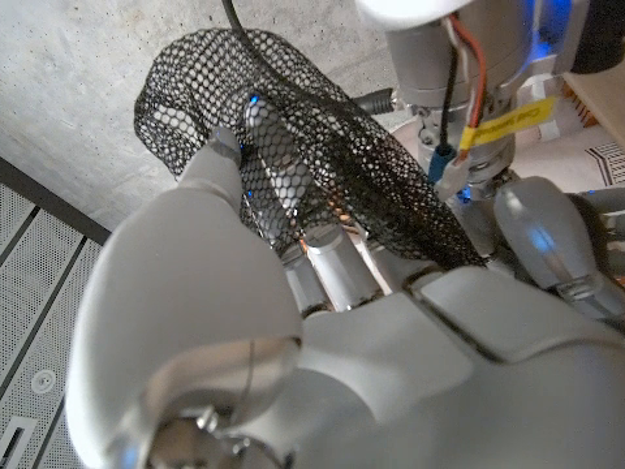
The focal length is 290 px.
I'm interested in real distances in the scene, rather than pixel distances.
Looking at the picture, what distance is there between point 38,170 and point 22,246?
0.874 ft

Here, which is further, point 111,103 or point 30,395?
point 30,395

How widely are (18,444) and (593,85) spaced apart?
5.441 ft

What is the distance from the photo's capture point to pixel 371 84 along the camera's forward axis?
74.4 cm

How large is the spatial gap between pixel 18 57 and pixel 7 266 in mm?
641

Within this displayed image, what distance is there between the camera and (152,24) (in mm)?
605

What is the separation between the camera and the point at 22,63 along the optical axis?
64.2cm

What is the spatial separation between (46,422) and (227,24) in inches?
51.21

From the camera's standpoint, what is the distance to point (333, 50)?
0.68 metres

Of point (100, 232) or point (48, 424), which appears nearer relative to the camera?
point (48, 424)

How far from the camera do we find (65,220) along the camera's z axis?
104.6cm

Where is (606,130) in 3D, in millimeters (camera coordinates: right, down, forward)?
(459, -151, 553)

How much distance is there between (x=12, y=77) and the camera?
0.67 m

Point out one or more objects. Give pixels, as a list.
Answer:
- netting (285,132)

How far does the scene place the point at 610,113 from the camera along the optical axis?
52.7cm

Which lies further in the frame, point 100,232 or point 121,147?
point 100,232

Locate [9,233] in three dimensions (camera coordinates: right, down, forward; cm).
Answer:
(-107.5, -0.3, 86.9)

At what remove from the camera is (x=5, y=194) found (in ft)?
2.88
